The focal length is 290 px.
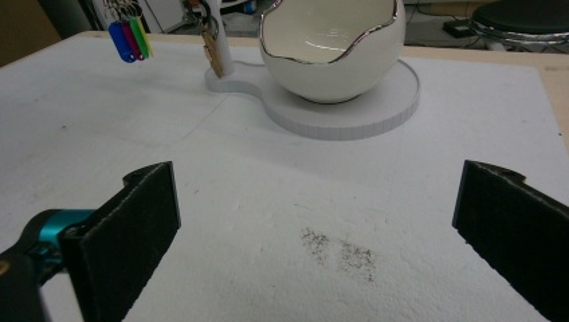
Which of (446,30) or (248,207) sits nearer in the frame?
(248,207)

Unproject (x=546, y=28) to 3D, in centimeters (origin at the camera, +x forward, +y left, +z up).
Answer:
(81.1, -73.3, 36.8)

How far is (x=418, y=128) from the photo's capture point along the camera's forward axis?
10.60 inches

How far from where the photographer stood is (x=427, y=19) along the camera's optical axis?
6.838ft

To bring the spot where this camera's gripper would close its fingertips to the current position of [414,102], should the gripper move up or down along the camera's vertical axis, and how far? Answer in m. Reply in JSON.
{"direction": "up", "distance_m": 0.062}

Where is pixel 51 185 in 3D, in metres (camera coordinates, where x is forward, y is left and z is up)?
(0.268, 0.215, -0.024)

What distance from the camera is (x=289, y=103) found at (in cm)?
29.8

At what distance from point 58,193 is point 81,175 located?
0.024 metres

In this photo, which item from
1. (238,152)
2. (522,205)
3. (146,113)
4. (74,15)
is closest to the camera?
(522,205)

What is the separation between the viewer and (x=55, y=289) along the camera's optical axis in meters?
0.193

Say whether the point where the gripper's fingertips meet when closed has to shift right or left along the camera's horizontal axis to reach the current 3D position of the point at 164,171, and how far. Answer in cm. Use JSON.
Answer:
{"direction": "left", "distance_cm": 4.3}

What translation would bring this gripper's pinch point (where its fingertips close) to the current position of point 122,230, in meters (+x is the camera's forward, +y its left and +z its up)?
(-0.048, 0.044, -0.009)

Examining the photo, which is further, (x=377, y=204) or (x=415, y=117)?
(x=415, y=117)

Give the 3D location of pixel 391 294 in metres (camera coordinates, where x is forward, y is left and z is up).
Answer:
(0.166, -0.061, -0.077)

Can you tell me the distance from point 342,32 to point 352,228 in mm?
214

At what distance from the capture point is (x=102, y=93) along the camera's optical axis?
1.305 feet

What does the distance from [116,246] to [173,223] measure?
2.6 cm

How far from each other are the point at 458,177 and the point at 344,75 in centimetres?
12.0

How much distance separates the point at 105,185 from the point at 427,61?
380mm

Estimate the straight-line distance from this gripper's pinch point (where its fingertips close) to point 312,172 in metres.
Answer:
0.132

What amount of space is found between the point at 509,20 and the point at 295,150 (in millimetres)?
982

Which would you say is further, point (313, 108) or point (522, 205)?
point (313, 108)

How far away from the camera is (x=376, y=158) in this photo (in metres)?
0.247

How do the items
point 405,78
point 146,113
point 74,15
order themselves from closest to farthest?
point 405,78
point 146,113
point 74,15

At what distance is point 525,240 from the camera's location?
70 mm

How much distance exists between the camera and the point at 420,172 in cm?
23.1

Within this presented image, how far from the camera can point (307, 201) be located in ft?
0.727
